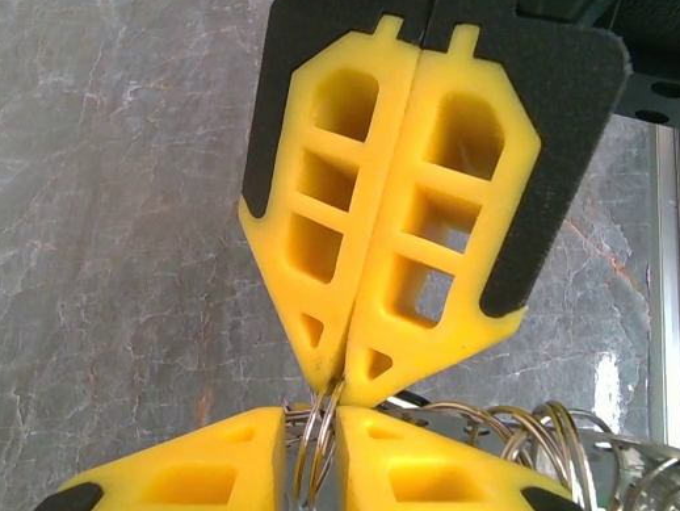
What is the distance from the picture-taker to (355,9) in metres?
0.08

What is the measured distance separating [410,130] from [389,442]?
46 millimetres

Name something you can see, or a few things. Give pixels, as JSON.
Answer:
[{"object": "keyring", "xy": [313, 449]}]

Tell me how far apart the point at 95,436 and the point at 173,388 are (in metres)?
0.04

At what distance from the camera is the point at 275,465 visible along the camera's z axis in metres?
0.08

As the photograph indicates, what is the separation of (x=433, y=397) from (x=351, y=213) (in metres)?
0.17

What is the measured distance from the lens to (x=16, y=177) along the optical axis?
31.4 cm

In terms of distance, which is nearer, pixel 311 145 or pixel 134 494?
pixel 134 494

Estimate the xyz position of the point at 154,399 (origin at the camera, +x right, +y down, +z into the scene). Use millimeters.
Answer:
(-88, 68, 241)

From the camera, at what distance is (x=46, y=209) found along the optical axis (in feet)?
0.99

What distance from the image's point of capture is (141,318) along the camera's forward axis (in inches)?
10.34

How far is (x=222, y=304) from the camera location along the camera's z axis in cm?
26.5

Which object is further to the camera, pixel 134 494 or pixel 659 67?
pixel 659 67

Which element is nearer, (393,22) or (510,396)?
(393,22)

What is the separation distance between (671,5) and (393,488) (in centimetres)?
8.6

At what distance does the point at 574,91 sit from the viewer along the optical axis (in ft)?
0.22

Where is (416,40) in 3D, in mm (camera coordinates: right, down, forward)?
(11, -31, 75)

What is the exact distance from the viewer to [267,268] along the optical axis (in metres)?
0.10
